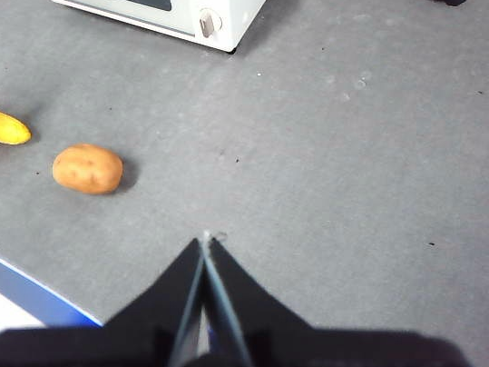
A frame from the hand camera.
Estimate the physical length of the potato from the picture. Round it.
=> 9 cm.
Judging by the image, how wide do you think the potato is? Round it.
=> 6 cm.
